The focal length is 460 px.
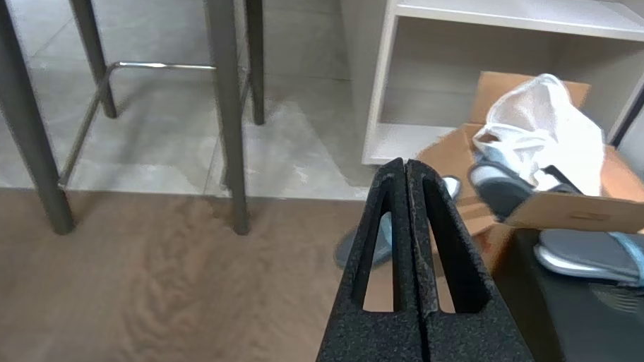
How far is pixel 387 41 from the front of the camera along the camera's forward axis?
2.808ft

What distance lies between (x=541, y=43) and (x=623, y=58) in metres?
0.295

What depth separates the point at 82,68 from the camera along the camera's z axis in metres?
1.487

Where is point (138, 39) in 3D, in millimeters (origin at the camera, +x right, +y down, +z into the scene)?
(-634, -490, 1669)

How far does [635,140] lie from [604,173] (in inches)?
6.01

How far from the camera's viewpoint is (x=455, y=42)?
4.085ft

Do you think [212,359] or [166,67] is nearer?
[212,359]

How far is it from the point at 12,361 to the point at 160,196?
1.375 ft

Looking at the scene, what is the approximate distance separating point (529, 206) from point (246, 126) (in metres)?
0.857

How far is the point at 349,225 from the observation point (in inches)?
41.03

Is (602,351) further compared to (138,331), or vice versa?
(138,331)

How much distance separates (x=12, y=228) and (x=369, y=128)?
757mm

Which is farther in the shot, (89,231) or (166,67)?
(166,67)

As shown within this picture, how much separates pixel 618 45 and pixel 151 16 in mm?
1596

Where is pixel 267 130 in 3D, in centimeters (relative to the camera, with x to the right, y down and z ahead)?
(-15.0, -14.0, 131.0)

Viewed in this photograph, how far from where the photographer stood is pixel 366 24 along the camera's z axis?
3.565 feet

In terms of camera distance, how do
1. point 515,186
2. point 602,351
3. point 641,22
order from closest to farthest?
point 602,351 → point 515,186 → point 641,22

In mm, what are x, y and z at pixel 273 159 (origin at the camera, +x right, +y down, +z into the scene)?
(-123, -56, 1211)

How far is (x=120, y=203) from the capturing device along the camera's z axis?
1055mm

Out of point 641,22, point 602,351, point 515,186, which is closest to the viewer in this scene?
point 602,351

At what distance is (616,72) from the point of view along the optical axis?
0.987 meters

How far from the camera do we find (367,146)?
101.4cm

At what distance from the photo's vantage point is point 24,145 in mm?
837
